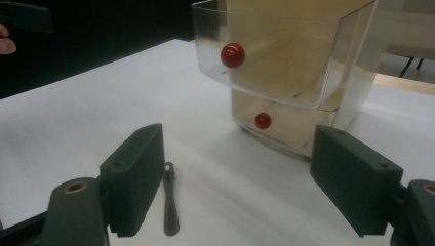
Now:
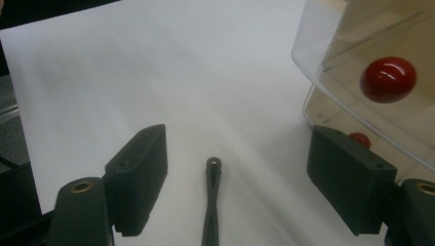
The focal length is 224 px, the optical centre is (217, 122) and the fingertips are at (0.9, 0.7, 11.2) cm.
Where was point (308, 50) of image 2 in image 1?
[211, 64]
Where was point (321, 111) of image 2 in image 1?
[246, 115]
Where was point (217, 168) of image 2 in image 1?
[170, 170]
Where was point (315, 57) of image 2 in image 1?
[219, 68]
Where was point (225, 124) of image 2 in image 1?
[175, 141]
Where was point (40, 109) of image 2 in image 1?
[5, 164]
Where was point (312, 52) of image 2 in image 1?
[214, 65]
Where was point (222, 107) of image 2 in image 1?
[171, 130]
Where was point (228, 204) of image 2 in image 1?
[183, 194]
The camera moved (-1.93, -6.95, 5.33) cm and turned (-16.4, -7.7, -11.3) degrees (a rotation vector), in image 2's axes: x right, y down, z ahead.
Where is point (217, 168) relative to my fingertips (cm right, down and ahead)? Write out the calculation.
Match in image 1: (170, 170)
Lens distortion: small
Without the rotation = (170, 170) rotated by (16.4, 7.7, 11.3) degrees = (199, 98)
Shift in y = 98 - 168 = -70 px
Pixels from centre = 98 - 122 = -24 px
Depth = (focal length · move down - pixels from centre · move ahead) / shift = (224 · (-6.95) - (-24) · 5.33) / (-70) = (-1556.8 - (-127.92)) / (-70) = -1428.88 / (-70) = 20.4 cm
Right of the camera = (x - centre x) · depth / focal length = (217 - 217) · 20.4 / 224 = 0.0 cm
Down from the camera = (y - centre y) · depth / focal length = (168 - 122) · 20.4 / 224 = 4.2 cm
Offset = (right, down, depth) - fingertips = (0.0, 4.2, 20.4) - (0.9, 0.7, 11.2) = (-0.9, 3.5, 9.2) cm
Between the fingers? no
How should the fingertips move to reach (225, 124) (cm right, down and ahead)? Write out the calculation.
Match in image 1: (175, 141)
Lens distortion: small
Without the rotation = (175, 141) rotated by (16.4, 7.7, 11.3) degrees = (208, 71)
Shift in y = 71 - 124 = -53 px
Pixels from centre = 71 - 122 = -51 px
Depth = (focal length · move down - pixels from centre · move ahead) / shift = (224 · (-6.95) - (-51) · 5.33) / (-53) = (-1556.8 - (-271.83)) / (-53) = -1284.97 / (-53) = 24.2 cm
Right of the camera = (x - centre x) · depth / focal length = (225 - 217) · 24.2 / 224 = 0.9 cm
Down from the camera = (y - centre y) · depth / focal length = (124 - 122) · 24.2 / 224 = 0.2 cm
Offset = (right, down, depth) - fingertips = (0.9, 0.2, 24.2) - (0.9, 0.7, 11.2) = (0.0, -0.5, 13.0) cm
Between the fingers? no
